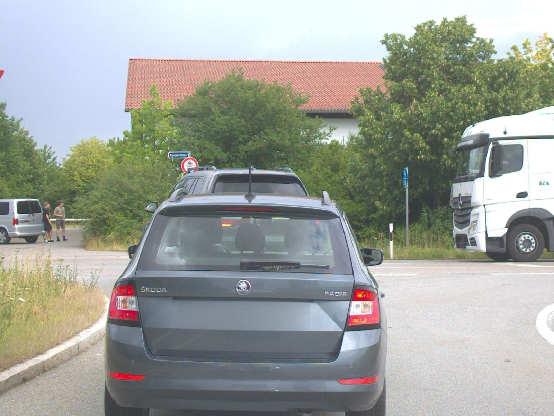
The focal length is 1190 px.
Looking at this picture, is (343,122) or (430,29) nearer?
(430,29)

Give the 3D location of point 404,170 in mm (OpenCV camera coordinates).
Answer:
(4505, -1325, 41693)

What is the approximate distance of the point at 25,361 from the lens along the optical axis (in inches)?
360

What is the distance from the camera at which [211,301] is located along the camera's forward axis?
618 centimetres

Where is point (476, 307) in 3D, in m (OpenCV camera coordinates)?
(2.67, 1.32, 15.86)

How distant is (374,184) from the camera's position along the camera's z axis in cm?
4254

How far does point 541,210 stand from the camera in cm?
2988

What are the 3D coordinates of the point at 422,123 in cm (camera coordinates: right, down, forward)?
(506, -291, 4124)

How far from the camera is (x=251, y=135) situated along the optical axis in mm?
47946

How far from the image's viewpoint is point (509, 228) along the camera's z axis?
97.9 ft

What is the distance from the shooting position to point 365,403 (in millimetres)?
6178

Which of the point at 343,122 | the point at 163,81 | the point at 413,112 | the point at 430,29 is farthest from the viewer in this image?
the point at 163,81

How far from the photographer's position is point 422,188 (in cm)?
4173

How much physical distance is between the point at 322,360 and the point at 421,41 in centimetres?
3734

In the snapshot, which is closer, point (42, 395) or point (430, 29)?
point (42, 395)

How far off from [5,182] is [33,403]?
59008 millimetres

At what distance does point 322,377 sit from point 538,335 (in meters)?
7.35

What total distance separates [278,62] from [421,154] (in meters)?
30.2

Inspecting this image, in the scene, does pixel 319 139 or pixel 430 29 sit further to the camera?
pixel 319 139

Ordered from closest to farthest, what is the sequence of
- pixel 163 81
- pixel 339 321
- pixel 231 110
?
pixel 339 321, pixel 231 110, pixel 163 81

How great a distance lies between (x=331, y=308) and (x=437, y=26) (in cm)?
3782

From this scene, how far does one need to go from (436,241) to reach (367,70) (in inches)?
1143

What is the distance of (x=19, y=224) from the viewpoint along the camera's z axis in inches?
2037
